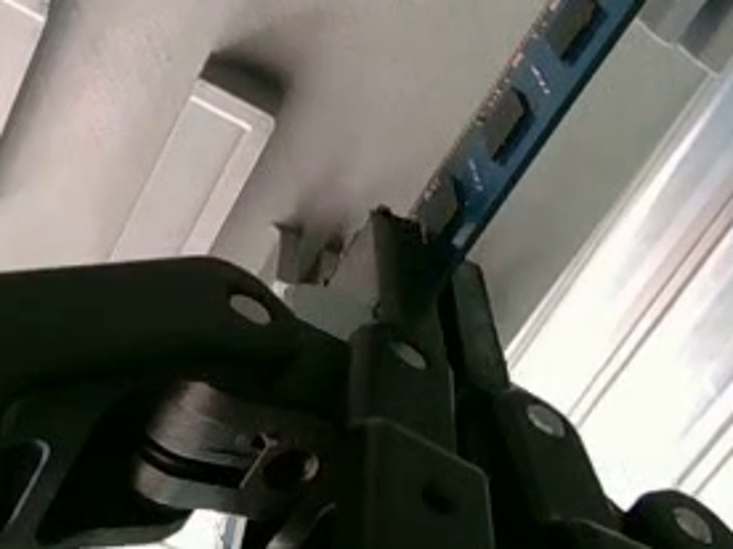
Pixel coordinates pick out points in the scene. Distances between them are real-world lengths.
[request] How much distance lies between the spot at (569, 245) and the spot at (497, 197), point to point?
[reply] ~3.5 inches.
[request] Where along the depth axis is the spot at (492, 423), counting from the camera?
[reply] ~5.0 inches.
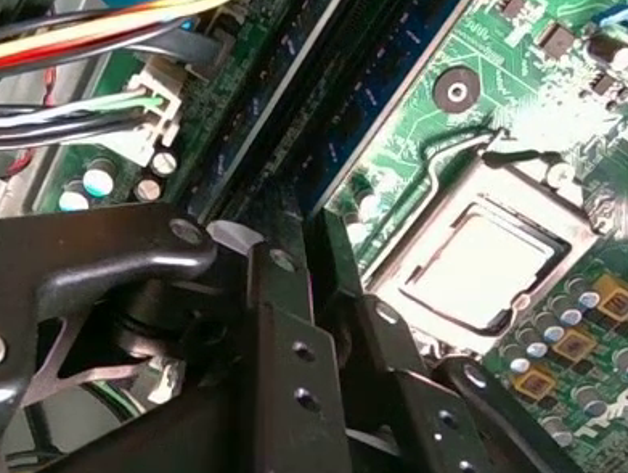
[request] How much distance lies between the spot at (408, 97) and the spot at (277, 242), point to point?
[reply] ~2.4 inches.
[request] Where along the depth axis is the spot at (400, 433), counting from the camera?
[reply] ~3.9 inches.
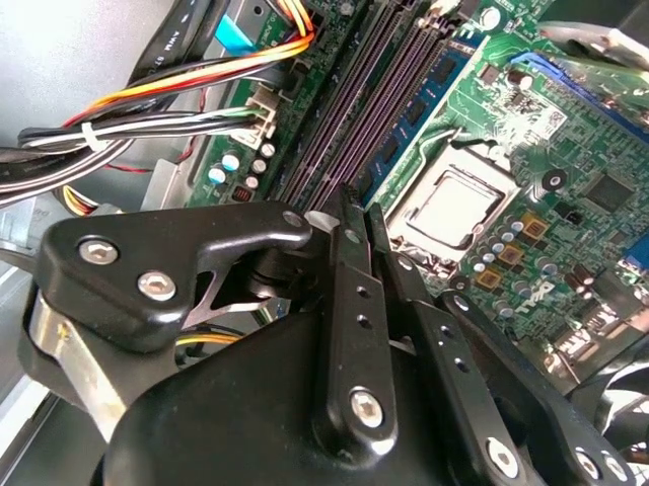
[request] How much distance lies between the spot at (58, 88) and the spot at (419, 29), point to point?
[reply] ~6.6 inches.
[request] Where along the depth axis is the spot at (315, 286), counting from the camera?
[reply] ~4.5 inches.
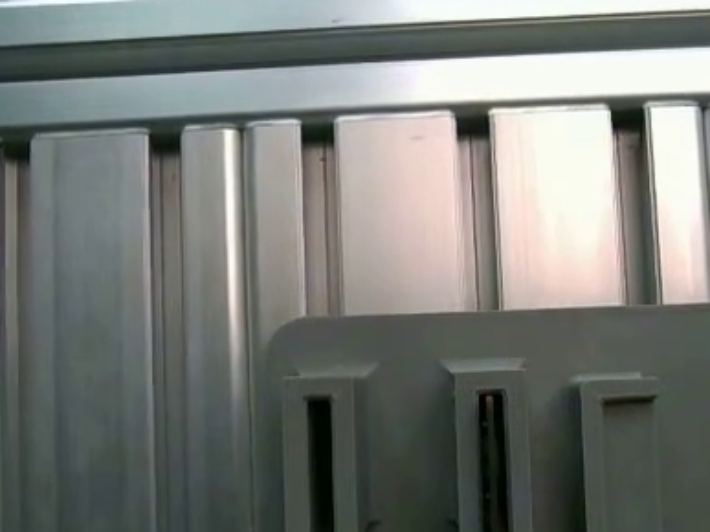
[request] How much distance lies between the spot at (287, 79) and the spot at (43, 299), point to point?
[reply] ~3.3 inches.
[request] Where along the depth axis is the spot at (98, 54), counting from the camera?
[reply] ~7.8 inches.
